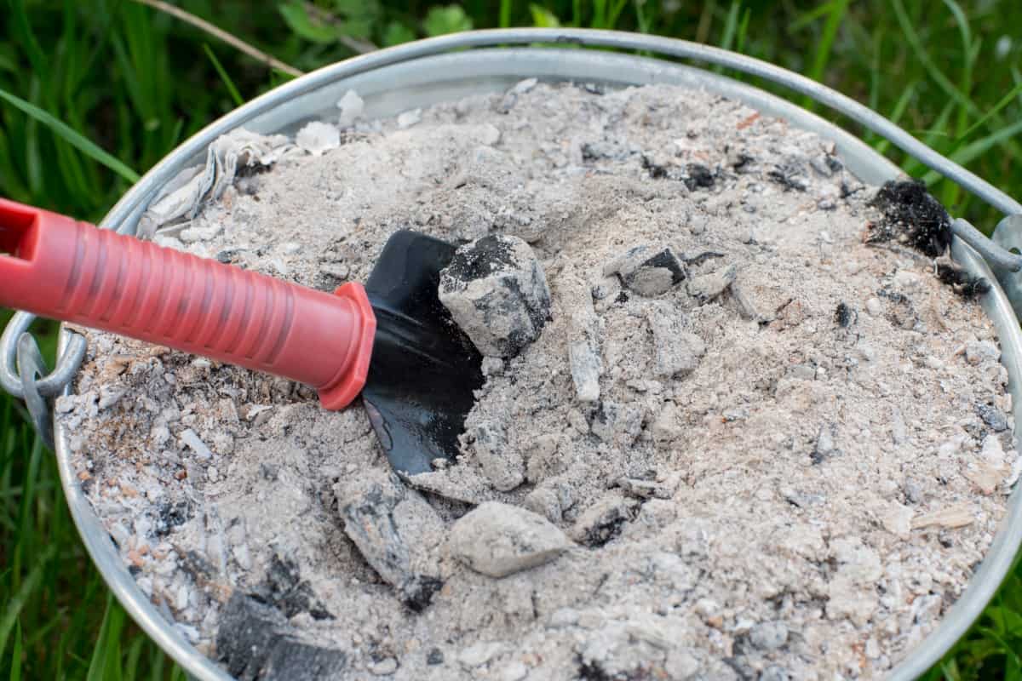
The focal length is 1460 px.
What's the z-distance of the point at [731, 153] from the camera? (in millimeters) 535 mm
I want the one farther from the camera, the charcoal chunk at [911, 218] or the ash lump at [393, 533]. the charcoal chunk
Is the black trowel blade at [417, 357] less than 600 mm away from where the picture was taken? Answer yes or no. yes
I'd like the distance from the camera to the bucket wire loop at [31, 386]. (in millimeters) 444 mm
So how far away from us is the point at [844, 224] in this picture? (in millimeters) 516 mm
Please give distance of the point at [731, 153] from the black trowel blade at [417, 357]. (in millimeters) 145 mm
